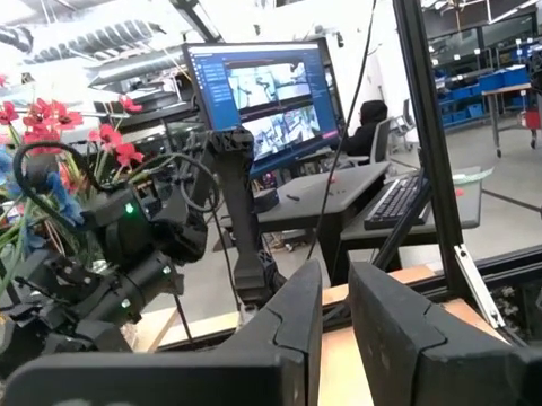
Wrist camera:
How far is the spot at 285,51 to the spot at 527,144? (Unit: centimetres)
roughly 513.5 centimetres

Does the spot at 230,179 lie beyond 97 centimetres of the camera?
no

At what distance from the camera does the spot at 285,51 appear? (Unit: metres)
roughly 1.320 metres

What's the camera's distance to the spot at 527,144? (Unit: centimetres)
roughly 494.7 centimetres

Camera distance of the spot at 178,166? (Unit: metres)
roughly 0.540 metres

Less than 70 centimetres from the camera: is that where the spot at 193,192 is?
yes

